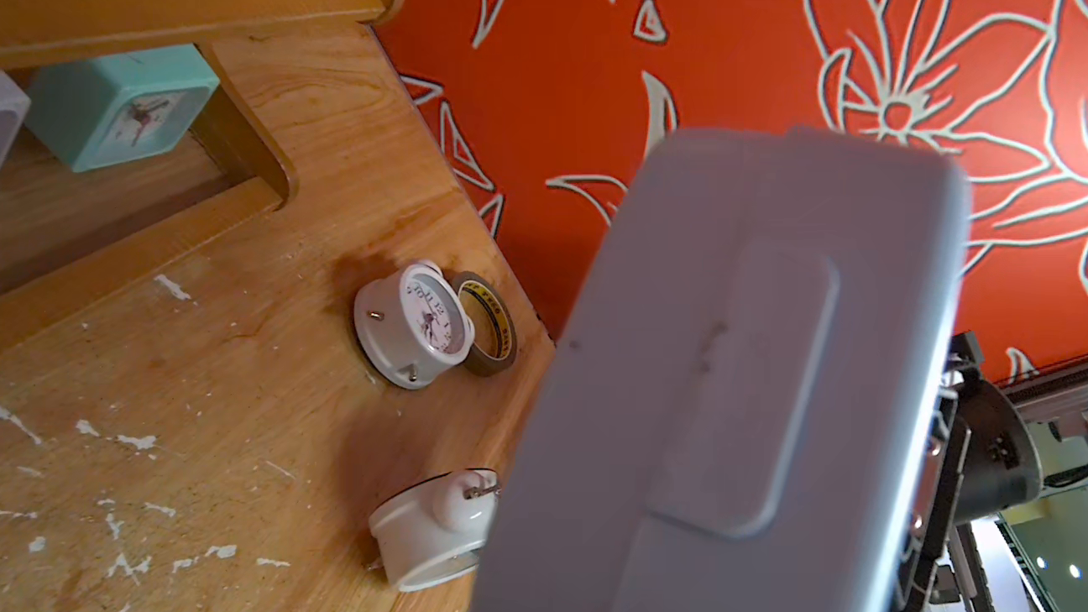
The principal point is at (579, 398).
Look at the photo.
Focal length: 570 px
Input: What is the 3D position of the tape roll relative to the camera, given as x, y, z in cm with axes x right, y up, z backward?
Output: (-10.3, 3.0, -58.1)
Input: Estimate the camera-relative 3D coordinates of the white round clock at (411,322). Units: cm. Axes: x right, y up, z backward.
Output: (-13.3, 4.6, -41.9)
